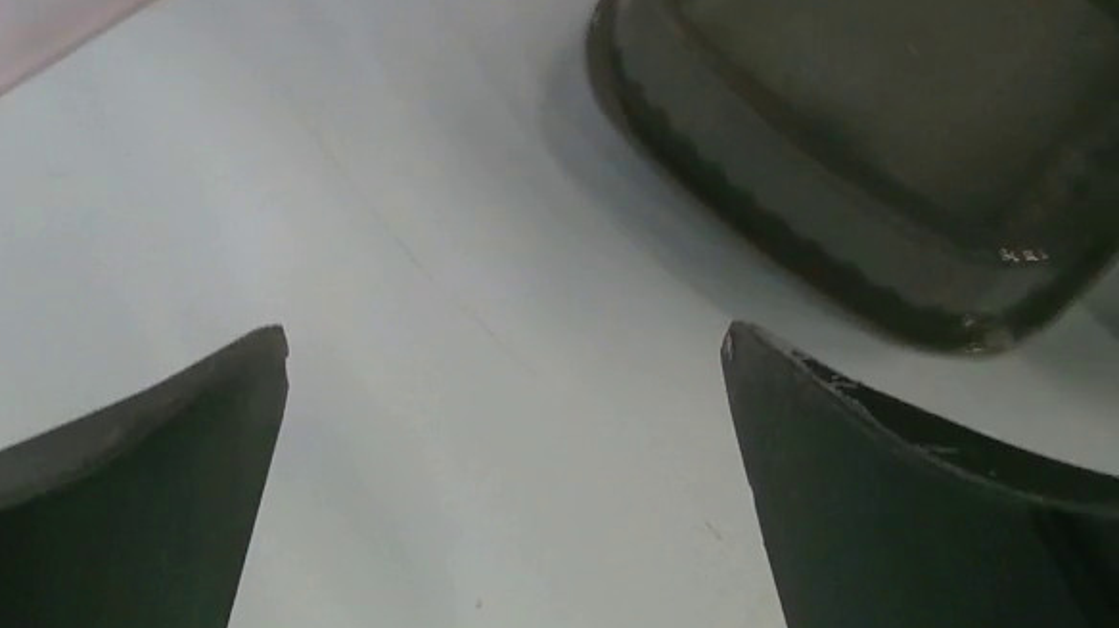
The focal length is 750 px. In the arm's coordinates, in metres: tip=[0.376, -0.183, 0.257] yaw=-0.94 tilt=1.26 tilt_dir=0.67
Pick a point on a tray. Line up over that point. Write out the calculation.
Tray: pixel (890, 66)
Going straight down, the gripper lands at: (562, 456)
Gap right in the image ≈ 0.194 m
Gap up in the image ≈ 0.210 m
Image right, in the arm's axes = (cos(yaw), sin(yaw)) = (cos(-0.94), sin(-0.94)) = (0.590, -0.808)
Image up, in the arm's axes = (-sin(yaw), cos(yaw)) = (0.808, 0.590)
Move = gap right × image right + gap up × image up = 0.194 × (0.590, -0.808) + 0.210 × (0.808, 0.590) = (0.284, -0.033) m
New position = tip + move = (0.376, -0.183) + (0.284, -0.033) = (0.660, -0.216) m
Length of the move = √(0.284² + (-0.033)²) = 0.286 m
Lined up before the move (within 0.02 m)? 0.286 ≥ 0.02, so no
